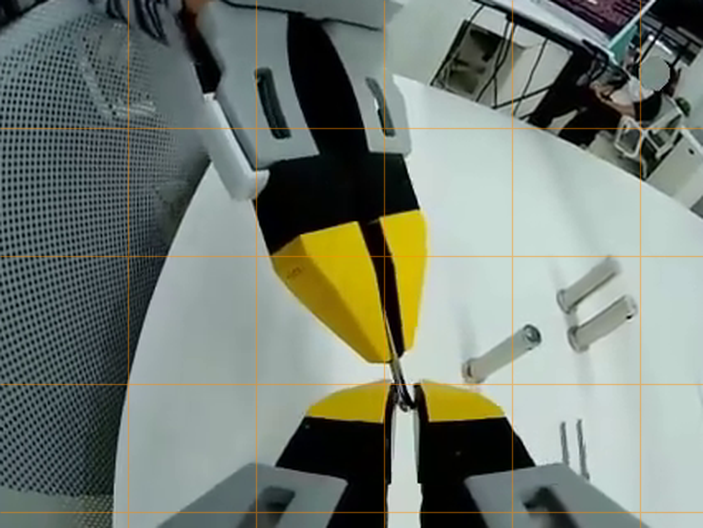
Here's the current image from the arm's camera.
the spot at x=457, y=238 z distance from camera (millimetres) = 289
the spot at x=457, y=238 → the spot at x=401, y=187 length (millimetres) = 184
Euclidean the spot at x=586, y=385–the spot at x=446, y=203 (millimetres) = 209
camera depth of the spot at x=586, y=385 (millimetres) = 232
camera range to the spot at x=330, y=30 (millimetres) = 113
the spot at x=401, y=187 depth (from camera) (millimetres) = 121
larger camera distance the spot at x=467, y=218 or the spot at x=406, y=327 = spot at x=467, y=218
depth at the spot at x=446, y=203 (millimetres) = 311
